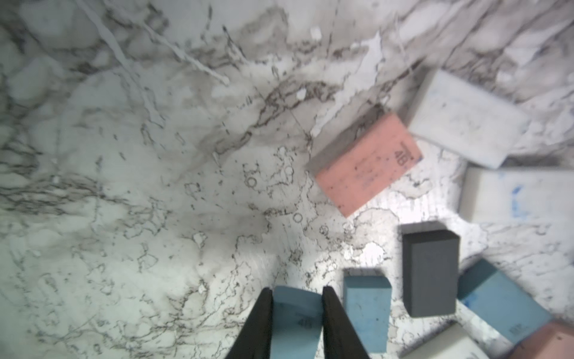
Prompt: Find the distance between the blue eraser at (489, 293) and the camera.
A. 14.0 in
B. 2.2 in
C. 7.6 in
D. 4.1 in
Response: D

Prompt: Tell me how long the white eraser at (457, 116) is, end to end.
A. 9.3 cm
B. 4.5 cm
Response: B

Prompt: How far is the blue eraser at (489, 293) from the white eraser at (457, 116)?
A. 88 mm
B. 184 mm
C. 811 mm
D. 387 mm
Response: A

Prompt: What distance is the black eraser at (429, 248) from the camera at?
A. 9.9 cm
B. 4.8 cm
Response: A

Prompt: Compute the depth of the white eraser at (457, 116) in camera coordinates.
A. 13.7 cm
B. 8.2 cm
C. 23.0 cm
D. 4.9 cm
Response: B

